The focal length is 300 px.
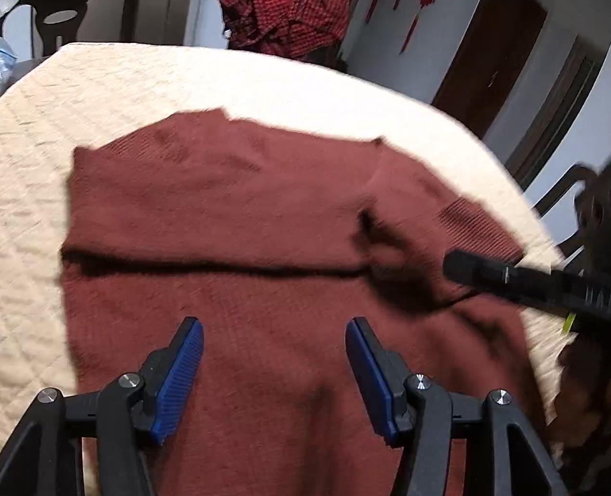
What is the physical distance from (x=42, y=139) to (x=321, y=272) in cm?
24.4

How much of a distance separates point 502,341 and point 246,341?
0.600 feet

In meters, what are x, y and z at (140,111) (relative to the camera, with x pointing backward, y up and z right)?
(-0.220, 0.126, -0.147)

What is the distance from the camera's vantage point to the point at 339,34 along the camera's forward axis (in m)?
0.92

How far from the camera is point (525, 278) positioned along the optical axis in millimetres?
156

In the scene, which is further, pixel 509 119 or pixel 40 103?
pixel 509 119

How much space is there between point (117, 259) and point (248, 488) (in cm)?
11.9

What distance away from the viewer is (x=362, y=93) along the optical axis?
1.432ft

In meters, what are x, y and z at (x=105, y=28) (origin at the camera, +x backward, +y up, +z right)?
(-0.462, 0.553, -0.476)

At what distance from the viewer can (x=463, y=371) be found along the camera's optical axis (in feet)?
0.49

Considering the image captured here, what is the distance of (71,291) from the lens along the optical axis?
4.21 inches

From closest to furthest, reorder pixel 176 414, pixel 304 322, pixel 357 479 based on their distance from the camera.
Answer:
1. pixel 176 414
2. pixel 357 479
3. pixel 304 322

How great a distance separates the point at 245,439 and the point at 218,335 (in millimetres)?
48

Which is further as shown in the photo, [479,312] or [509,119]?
[509,119]

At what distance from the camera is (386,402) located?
7.3cm

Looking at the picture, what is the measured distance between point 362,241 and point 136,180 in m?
0.14

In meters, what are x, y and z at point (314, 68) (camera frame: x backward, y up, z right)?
(-0.460, 0.316, 0.024)

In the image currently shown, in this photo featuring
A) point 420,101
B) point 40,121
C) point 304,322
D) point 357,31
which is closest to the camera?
point 304,322

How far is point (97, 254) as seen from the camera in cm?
11.9

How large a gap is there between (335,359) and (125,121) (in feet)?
0.79

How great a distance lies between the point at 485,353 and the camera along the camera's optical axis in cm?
16.6

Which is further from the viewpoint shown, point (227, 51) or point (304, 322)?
point (227, 51)

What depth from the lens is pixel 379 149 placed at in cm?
29.2
